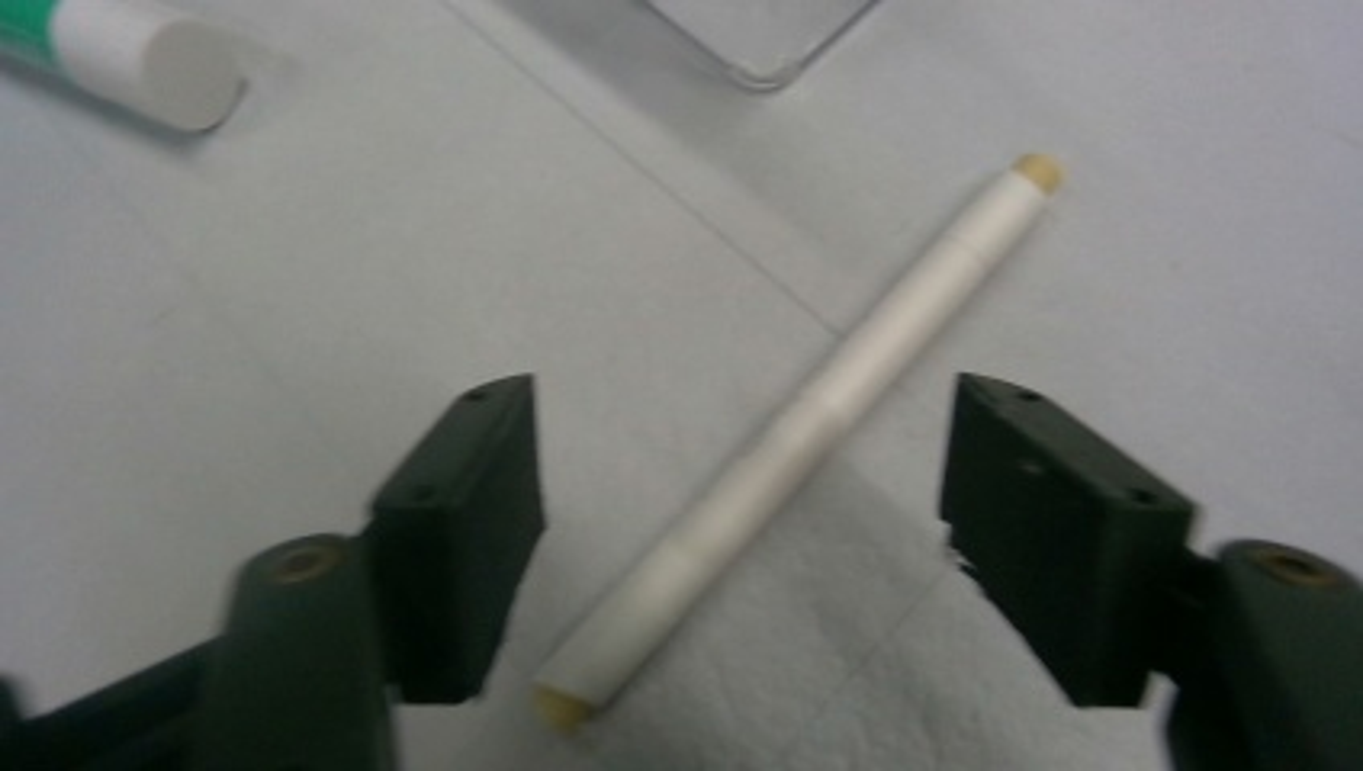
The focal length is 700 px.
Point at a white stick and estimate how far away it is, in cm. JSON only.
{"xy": [631, 621], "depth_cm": 13.5}
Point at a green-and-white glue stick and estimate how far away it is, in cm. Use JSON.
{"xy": [130, 49], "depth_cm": 15.1}
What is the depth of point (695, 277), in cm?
15.3
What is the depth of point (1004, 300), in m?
0.15
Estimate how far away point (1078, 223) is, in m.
0.15
